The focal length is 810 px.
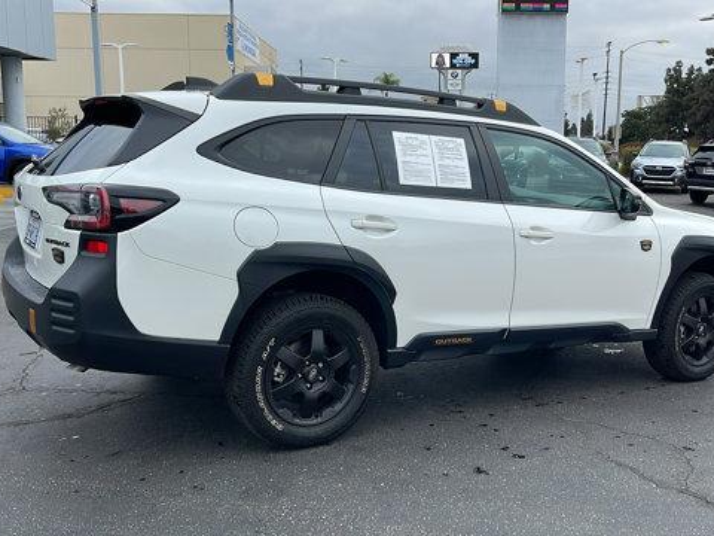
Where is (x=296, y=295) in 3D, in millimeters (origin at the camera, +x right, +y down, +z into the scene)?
(-296, 136, 4032)

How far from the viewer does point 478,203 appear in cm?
440

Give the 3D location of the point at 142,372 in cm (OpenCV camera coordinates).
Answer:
(-98, 48, 378)

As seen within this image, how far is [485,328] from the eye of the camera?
445 centimetres

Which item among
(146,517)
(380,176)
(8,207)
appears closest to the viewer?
(146,517)

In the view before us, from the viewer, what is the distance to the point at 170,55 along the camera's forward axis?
230 feet

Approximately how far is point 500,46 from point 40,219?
30.4 meters

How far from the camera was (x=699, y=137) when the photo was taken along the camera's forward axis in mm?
66984

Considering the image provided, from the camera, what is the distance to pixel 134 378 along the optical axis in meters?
5.28

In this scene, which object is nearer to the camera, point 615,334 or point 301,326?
point 301,326

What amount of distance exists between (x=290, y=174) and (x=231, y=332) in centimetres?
82

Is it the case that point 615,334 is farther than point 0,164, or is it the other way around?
point 0,164

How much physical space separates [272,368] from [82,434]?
118cm

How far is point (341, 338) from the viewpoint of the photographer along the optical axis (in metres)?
4.12

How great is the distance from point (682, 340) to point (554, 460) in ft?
5.71

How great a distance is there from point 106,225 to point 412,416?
2068 mm

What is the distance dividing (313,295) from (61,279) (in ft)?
3.79

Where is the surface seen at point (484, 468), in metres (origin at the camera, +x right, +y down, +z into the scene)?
(0.62, 0.98, 3.96)

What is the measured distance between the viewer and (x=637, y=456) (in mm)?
4091

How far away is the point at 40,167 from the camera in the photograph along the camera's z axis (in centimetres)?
443

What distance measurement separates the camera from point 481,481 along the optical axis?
3.81m

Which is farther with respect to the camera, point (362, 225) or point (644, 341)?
point (644, 341)

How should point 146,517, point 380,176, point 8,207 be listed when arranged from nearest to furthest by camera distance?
point 146,517 < point 380,176 < point 8,207
